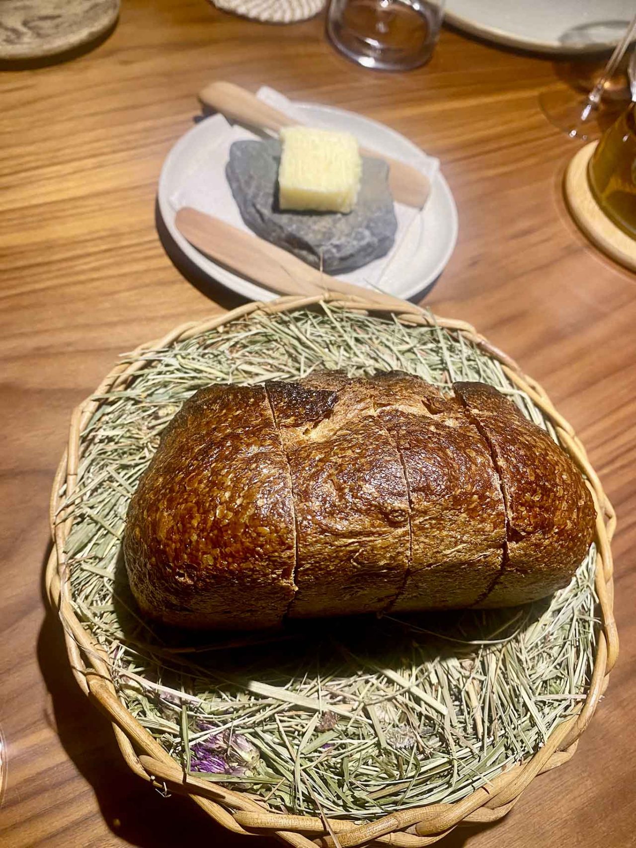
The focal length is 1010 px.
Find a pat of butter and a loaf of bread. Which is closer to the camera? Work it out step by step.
Pat of butter: at (318, 170), depth ≈ 49.1 cm
Loaf of bread: at (351, 503), depth ≈ 35.0 cm
Comparison: 35.0 < 49.1
Closer to the camera: loaf of bread
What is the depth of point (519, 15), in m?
0.624
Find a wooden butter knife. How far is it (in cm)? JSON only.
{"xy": [270, 262], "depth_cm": 47.9}
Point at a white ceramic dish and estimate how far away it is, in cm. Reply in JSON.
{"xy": [371, 134], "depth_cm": 55.1}
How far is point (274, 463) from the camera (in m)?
0.355
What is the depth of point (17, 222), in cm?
49.0
